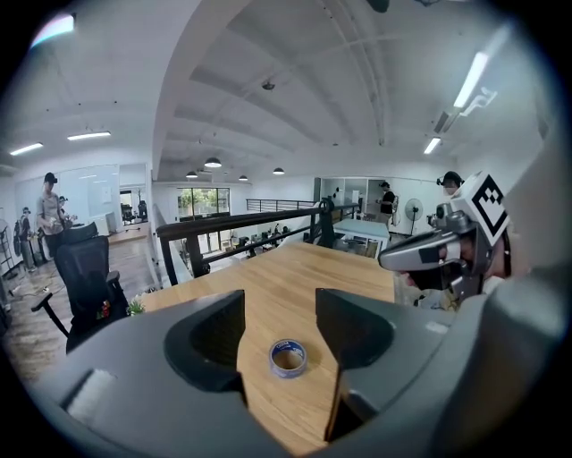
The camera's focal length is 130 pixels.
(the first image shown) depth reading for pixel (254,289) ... 55.4 centimeters
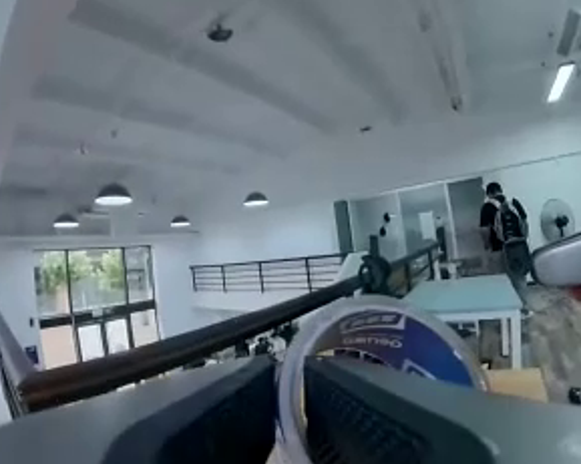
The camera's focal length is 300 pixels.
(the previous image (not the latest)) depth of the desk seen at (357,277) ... 63.6 centimeters
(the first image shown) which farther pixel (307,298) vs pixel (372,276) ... Pixel (372,276)
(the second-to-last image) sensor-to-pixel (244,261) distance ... 80.4 centimeters
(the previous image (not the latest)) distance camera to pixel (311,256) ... 91.1 centimeters
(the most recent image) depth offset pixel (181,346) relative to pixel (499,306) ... -77.6 centimeters
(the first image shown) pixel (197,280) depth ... 57.2 centimeters
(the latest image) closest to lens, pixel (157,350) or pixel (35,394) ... Pixel (35,394)
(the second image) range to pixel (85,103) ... 362.4 centimeters
